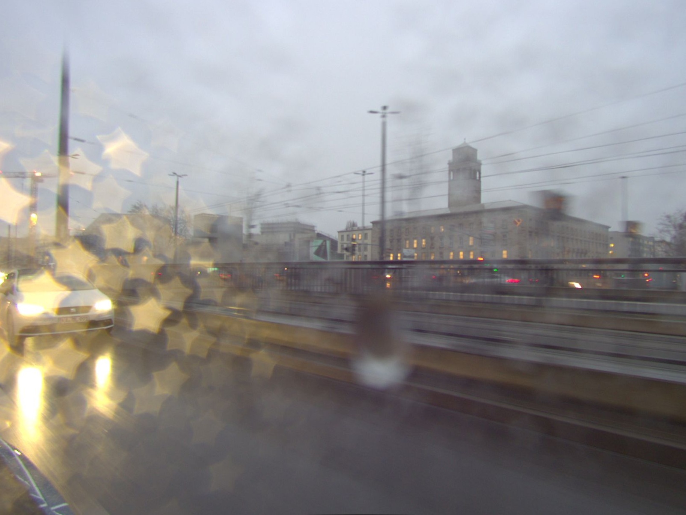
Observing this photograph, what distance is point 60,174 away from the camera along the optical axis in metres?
20.7

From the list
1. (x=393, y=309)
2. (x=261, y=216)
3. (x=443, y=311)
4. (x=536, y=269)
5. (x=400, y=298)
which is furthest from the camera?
(x=261, y=216)

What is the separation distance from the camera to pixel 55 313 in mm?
9509

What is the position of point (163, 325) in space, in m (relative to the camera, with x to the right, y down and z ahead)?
(-4.11, 1.51, 10.06)

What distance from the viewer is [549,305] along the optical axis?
9701 millimetres

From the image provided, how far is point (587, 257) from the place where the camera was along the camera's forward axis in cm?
7644

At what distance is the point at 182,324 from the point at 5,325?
11.3 feet

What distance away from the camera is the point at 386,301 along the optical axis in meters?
15.1

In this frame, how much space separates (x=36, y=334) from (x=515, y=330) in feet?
35.3

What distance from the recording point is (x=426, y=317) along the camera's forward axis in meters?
11.8

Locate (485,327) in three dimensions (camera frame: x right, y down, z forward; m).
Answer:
(3.62, 1.70, 10.62)

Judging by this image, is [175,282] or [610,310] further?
[175,282]

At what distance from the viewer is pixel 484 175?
1761 inches

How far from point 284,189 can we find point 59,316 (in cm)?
2101

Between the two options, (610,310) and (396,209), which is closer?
(610,310)

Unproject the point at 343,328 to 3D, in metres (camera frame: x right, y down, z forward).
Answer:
(0.05, 2.28, 14.18)

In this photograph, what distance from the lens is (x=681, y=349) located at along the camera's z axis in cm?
776

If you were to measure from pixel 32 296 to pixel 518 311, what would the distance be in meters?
10.9

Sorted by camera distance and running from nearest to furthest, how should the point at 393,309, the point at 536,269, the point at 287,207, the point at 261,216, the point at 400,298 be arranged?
the point at 536,269 < the point at 393,309 < the point at 400,298 < the point at 261,216 < the point at 287,207

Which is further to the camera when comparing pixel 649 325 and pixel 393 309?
pixel 393 309

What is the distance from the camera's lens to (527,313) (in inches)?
391

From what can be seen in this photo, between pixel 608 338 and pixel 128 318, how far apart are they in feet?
38.6

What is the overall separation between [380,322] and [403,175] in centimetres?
473
